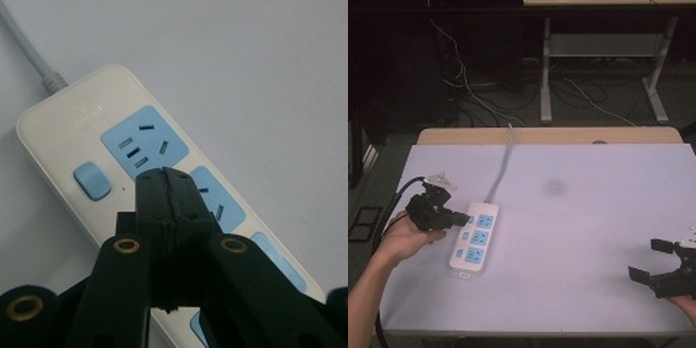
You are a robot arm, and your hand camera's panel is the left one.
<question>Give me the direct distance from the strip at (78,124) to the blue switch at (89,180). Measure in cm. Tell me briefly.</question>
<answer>Roughly 3.1 centimeters in a straight line.</answer>
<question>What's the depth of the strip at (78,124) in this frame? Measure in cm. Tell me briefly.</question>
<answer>It's about 15.9 centimeters away.</answer>
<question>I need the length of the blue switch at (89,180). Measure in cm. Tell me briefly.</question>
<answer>Around 1.8 centimeters, longest side.</answer>
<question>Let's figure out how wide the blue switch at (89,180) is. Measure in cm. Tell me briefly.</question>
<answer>It measures about 1.2 centimeters.</answer>
